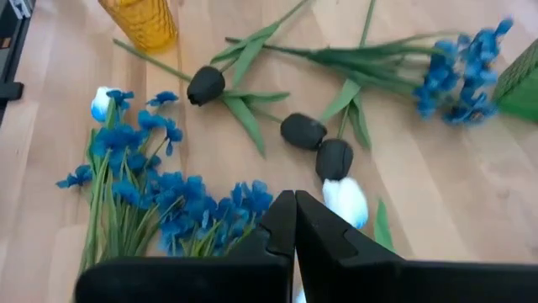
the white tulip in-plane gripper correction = right 0.05 meters, down 0.06 meters
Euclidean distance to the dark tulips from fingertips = 0.15 meters
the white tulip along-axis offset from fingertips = 0.10 meters
